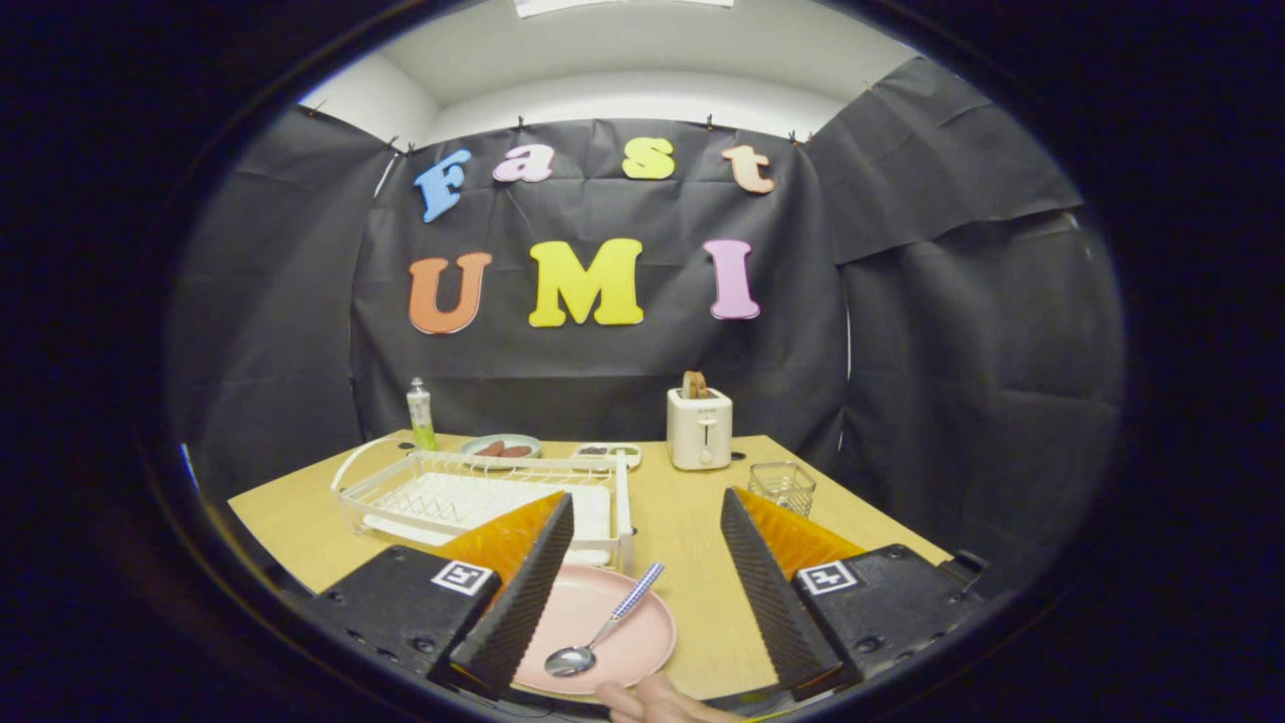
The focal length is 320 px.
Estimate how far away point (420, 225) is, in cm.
80.6
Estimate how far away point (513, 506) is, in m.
0.421
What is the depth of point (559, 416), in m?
0.899
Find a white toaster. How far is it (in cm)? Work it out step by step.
Location: (698, 418)
Endpoints: (667, 429), (731, 429)
Size in the image = 731 - 667 = 64 px
Physical size ~ 12.9 cm
Distance from the camera = focal length * physical size / size in the image = 320 * 12.9 / 64 = 64.5 cm
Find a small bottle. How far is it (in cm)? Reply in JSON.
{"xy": [417, 398], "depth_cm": 58.8}
